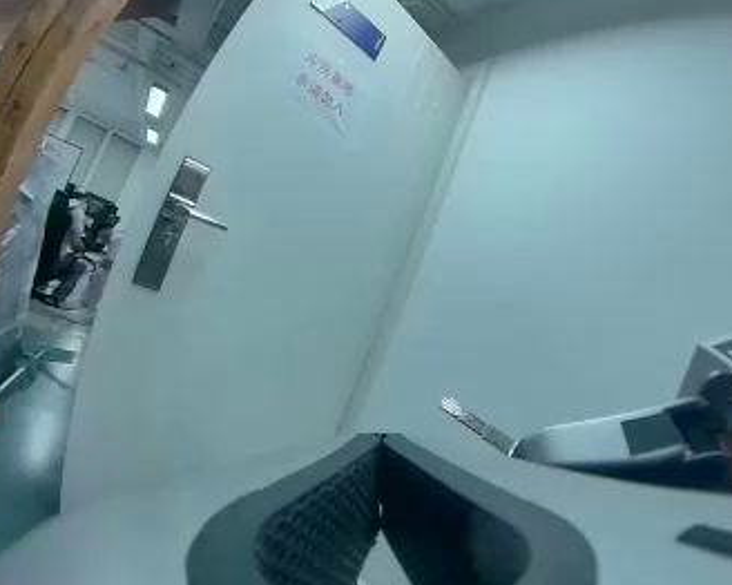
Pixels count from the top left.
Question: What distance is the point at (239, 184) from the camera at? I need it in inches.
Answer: 33.7

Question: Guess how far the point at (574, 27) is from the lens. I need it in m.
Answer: 0.984

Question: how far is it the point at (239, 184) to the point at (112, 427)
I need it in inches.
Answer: 30.0

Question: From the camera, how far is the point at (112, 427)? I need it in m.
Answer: 0.783

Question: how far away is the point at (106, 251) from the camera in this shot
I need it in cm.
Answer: 326.9

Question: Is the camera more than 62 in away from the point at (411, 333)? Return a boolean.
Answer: false

